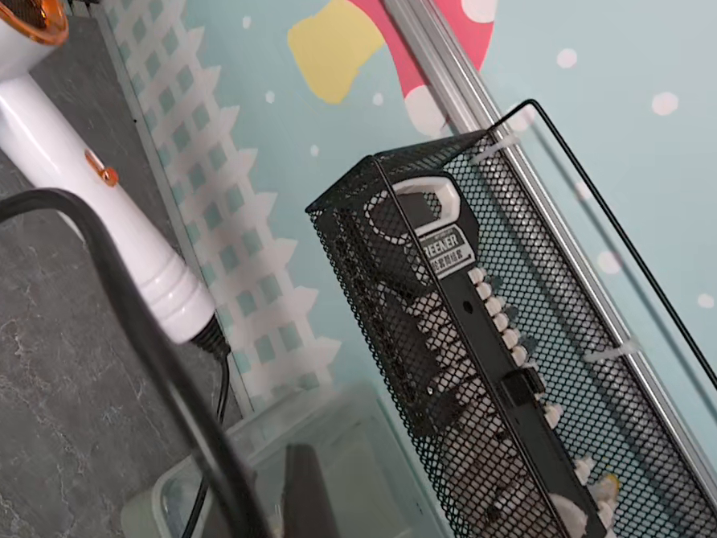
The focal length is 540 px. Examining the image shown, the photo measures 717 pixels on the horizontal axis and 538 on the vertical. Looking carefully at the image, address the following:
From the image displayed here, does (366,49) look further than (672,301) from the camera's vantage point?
Yes

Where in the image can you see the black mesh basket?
(340, 215)

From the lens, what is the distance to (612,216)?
470 millimetres

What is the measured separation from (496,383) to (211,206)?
0.450 m

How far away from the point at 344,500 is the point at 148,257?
293 mm

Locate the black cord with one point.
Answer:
[39,199]

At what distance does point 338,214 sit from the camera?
0.404 m

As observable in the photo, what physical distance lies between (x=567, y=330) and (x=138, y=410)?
433 mm

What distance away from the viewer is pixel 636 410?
464 mm

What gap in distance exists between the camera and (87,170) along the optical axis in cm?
25.2

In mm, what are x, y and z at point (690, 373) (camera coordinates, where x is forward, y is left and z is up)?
(478, -243, -69)

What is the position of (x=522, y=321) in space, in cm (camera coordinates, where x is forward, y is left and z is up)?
(49.9, -13.2, -3.7)

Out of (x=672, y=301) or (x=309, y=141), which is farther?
(x=309, y=141)

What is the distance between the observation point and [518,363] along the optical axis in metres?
0.449

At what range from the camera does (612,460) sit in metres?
0.484

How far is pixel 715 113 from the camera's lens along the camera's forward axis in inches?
17.23

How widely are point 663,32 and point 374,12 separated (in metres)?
0.249

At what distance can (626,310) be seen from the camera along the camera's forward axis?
491 millimetres

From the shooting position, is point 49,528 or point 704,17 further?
point 49,528
